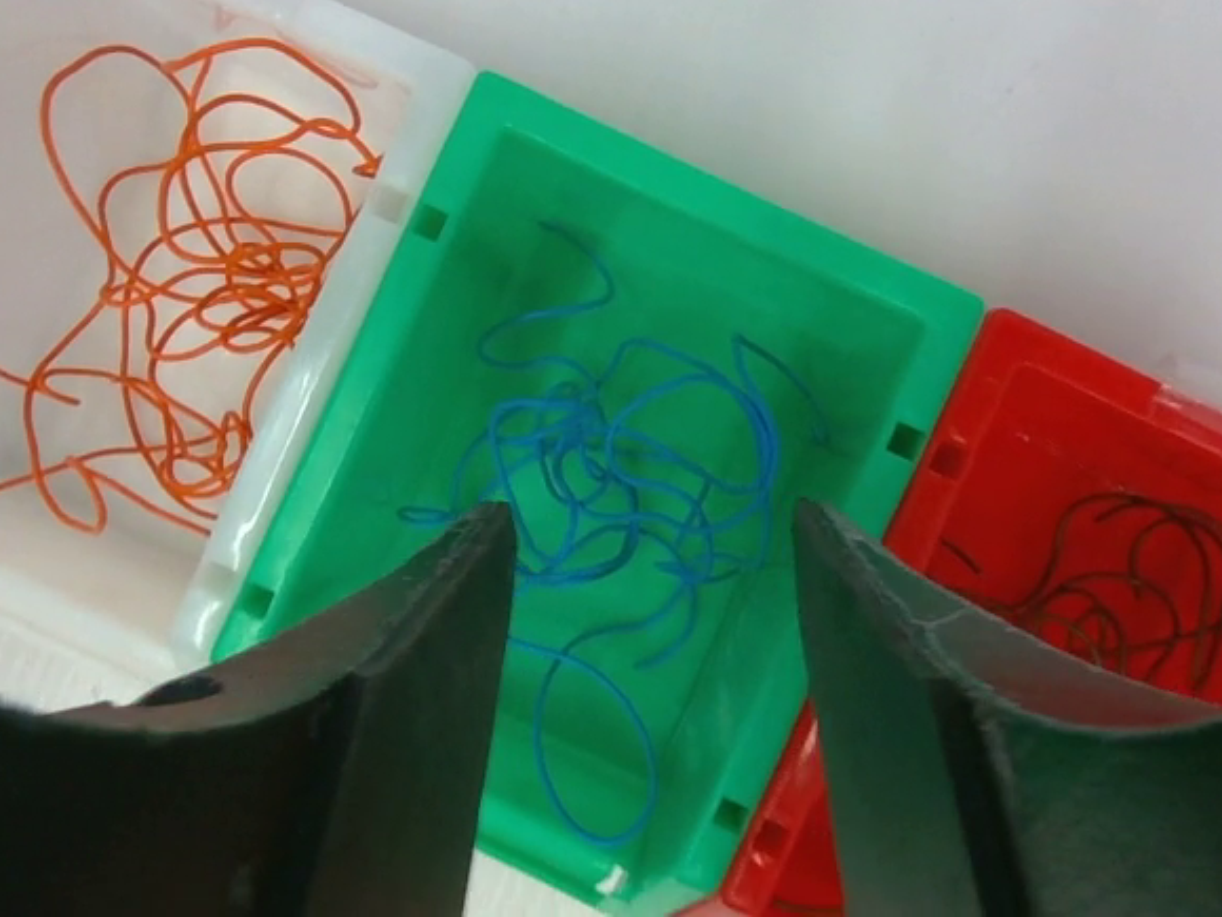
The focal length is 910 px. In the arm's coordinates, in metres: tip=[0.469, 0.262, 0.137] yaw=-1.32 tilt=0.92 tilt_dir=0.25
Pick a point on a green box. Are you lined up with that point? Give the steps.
Green box: pixel (871, 310)
Going straight down, the gripper lands at: (651, 484)
Offset right in the image ~ 0.049 m
Offset up in the image ~ 0.041 m
Image right, in the arm's axes = (cos(yaw), sin(yaw)) = (cos(-1.32), sin(-1.32)) = (0.248, -0.969)
Image up, in the arm's axes = (-sin(yaw), cos(yaw)) = (0.969, 0.248)
Move = offset right * image right + offset up * image up = 0.049 * (0.248, -0.969) + 0.041 * (0.969, 0.248) = (0.052, -0.037) m
New position = tip + move = (0.469, 0.262) + (0.052, -0.037) = (0.521, 0.225) m
Distance to move = sqrt(0.052**2 + (-0.037)**2) = 0.064 m
Lined up (within 0.02 m)? 0.064 >= 0.02, so no
